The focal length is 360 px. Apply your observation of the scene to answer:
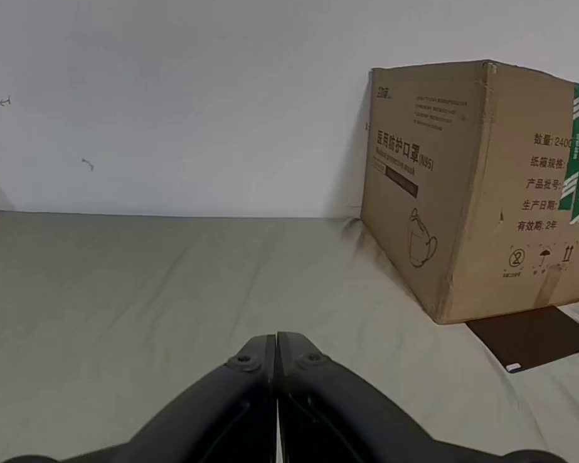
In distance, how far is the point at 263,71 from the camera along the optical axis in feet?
3.266

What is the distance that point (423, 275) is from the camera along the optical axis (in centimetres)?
73.3

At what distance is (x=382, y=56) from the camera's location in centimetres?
100.8

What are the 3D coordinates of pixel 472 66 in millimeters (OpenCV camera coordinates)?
(318, -273, 515)

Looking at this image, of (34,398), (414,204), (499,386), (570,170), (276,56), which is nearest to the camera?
(34,398)

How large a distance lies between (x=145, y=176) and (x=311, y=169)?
542 mm

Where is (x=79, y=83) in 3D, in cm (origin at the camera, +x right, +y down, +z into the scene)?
(-67.1, -45.1, 93.7)

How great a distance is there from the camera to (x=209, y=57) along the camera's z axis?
3.152 feet

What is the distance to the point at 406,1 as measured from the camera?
93.8 centimetres

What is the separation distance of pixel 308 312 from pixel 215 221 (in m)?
0.525

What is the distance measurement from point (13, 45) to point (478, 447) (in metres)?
1.557

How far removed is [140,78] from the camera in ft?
3.149

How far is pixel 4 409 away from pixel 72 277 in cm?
39.4

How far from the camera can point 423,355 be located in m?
0.575

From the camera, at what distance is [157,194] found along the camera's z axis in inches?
43.65

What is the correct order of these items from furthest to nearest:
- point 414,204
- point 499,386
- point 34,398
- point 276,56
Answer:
point 276,56 → point 414,204 → point 499,386 → point 34,398

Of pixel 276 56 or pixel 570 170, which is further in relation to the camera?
pixel 276 56

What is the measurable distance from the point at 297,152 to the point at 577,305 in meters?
0.915

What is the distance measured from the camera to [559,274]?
2.131ft

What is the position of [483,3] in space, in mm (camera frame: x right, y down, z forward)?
(689, -768, 946)

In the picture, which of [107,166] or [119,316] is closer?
[119,316]

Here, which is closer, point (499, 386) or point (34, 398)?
point (34, 398)

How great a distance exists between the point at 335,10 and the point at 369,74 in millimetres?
229
